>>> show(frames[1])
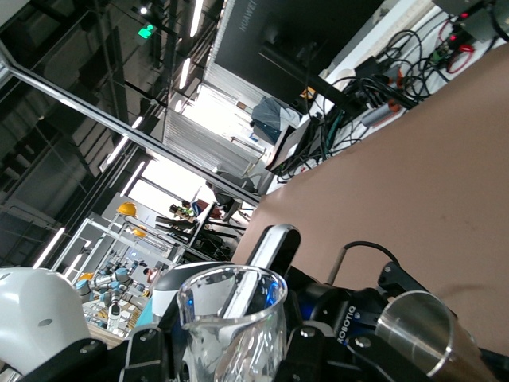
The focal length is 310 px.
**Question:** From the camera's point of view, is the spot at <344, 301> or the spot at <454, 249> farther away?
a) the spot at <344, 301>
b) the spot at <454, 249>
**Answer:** b

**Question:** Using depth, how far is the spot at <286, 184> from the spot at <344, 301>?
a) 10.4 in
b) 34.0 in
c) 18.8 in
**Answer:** b

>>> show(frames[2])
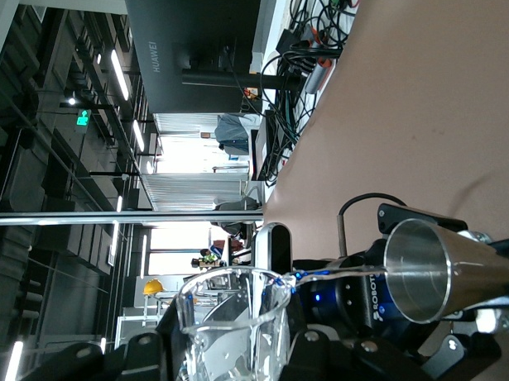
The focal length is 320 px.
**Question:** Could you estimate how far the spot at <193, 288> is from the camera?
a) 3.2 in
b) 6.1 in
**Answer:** b

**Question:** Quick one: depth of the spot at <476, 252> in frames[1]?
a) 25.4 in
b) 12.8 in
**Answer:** b

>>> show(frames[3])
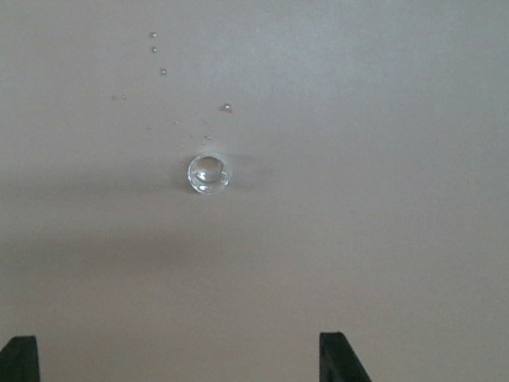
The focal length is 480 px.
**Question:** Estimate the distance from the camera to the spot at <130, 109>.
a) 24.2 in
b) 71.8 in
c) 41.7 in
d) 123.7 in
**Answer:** a

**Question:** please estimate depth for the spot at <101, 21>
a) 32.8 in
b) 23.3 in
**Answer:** b

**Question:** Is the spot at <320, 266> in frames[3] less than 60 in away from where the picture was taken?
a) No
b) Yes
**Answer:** b

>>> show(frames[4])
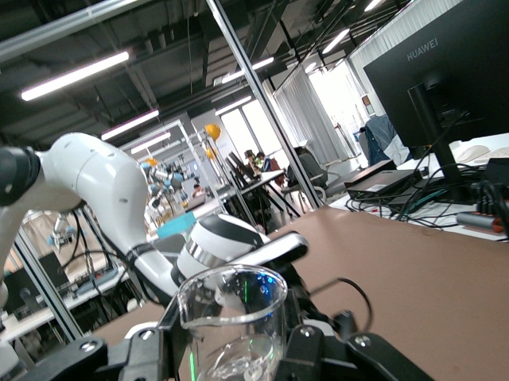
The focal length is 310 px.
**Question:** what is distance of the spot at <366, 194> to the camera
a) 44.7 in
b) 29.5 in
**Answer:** a

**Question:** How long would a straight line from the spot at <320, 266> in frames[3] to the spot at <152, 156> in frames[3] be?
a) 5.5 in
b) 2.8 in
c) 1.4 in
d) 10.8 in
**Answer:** d

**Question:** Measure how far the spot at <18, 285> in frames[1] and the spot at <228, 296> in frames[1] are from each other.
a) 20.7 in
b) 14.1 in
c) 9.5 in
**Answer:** b

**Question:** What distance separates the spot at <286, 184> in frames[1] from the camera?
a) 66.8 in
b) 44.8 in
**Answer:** b

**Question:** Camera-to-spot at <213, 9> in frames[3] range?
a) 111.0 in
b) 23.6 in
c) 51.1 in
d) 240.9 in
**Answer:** b

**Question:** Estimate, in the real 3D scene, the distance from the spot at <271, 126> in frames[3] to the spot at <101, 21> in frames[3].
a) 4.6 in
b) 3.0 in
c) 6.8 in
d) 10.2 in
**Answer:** d

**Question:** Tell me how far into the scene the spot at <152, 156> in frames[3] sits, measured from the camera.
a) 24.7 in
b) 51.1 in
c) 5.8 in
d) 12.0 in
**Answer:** a

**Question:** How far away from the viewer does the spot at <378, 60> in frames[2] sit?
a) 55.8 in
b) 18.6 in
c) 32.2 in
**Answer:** b

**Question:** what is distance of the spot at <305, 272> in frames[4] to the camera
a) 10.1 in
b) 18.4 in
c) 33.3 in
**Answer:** c

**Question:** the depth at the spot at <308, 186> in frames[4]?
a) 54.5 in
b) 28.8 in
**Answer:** a

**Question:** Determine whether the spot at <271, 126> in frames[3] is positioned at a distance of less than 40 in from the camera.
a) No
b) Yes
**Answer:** b

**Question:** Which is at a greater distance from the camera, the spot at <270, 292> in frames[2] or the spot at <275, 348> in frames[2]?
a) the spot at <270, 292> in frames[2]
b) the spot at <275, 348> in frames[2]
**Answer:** a

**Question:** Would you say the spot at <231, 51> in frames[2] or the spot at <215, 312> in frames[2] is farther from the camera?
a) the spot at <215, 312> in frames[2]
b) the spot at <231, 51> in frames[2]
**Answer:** b

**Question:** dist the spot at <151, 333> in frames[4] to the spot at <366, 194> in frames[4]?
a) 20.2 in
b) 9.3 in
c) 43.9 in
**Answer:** c

